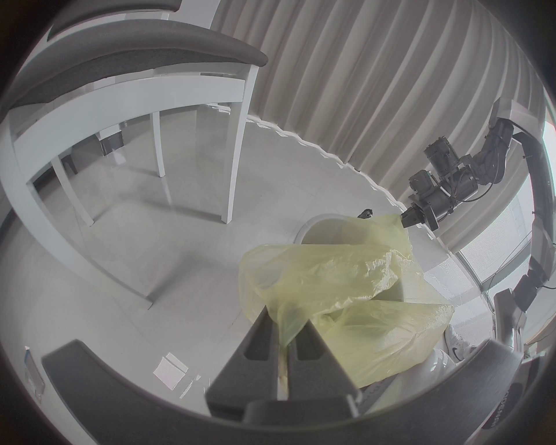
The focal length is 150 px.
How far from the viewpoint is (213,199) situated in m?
0.522

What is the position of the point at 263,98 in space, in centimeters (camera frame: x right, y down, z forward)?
(-14.5, -118.6, 116.4)

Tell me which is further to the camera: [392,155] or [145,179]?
[392,155]

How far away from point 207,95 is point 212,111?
5.119ft

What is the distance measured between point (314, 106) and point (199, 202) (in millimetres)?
1175

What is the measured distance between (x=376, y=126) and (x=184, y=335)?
1.565m

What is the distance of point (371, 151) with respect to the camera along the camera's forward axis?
1.052 meters

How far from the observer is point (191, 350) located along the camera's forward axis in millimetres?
236

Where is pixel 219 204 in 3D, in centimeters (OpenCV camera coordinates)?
(-21.6, -7.1, 51.7)

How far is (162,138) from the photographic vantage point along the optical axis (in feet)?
2.272

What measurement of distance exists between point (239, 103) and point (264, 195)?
1.348ft

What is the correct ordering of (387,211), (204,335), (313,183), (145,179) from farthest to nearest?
(387,211), (313,183), (145,179), (204,335)

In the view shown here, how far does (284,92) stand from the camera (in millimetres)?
1074

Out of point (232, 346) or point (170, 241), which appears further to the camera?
point (170, 241)

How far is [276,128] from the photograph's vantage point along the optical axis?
1.287 m

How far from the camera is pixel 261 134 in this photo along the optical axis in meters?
1.089

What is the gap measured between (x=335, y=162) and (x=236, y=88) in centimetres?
119.3

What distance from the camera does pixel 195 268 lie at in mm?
358

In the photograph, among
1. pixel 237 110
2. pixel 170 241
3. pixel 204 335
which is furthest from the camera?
pixel 170 241

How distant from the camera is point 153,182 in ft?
1.563

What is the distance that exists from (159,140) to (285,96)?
3.863 feet

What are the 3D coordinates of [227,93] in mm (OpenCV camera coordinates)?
(-79, -200, 177)
